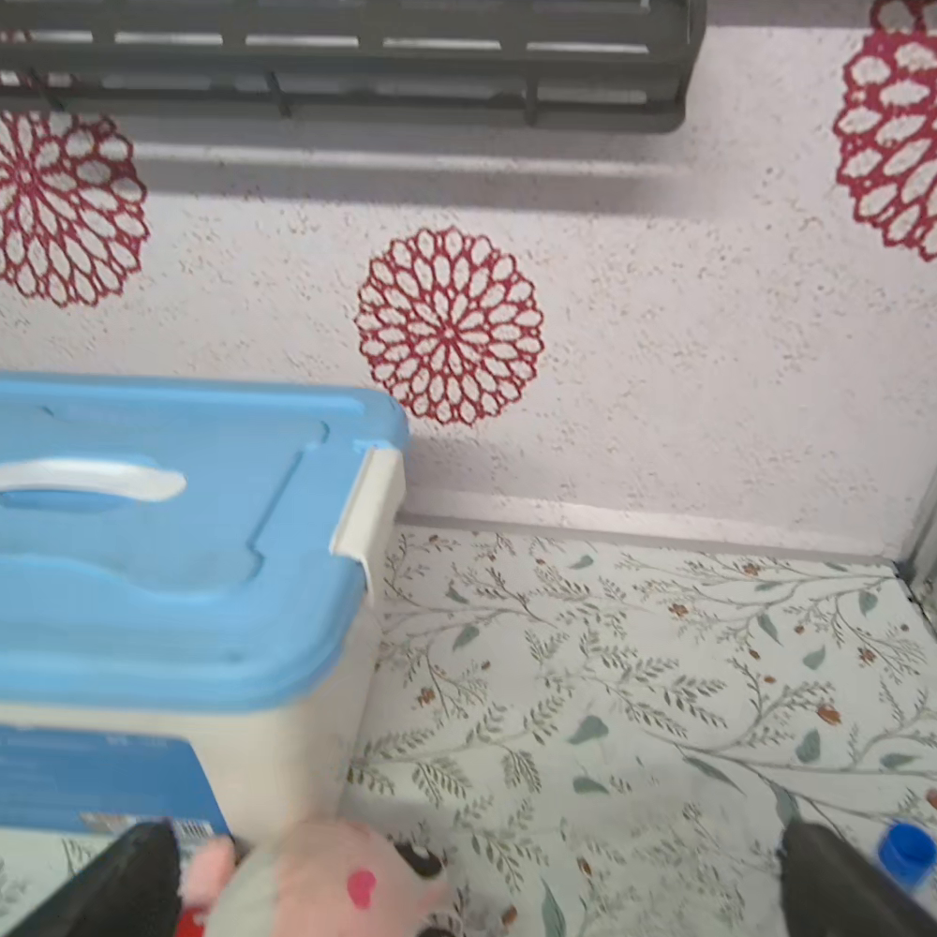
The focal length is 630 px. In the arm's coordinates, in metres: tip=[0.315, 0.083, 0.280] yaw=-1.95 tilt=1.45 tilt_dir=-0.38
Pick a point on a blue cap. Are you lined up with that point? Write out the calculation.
Blue cap: pixel (908, 852)
Where the gripper would land if lowered straight down: below the picture
Offset right in the picture ≈ 0.142 m
Offset up in the picture ≈ 0.060 m
Picture right, in the arm's axes = (cos(yaw), sin(yaw)) = (cos(-1.95), sin(-1.95)) = (-0.370, -0.929)
Picture up, in the arm's axes = (-sin(yaw), cos(yaw)) = (0.929, -0.370)
Move = offset right × picture right + offset up × picture up = 0.142 × (-0.370, -0.929) + 0.060 × (0.929, -0.370) = (0.003, -0.154) m
New position = tip + move = (0.315, 0.083) + (0.003, -0.154) = (0.318, -0.071) m
Length of the move = √(0.003² + (-0.154)²) = 0.154 m
Lined up (within 0.02 m)? 0.154 ≥ 0.02, so no
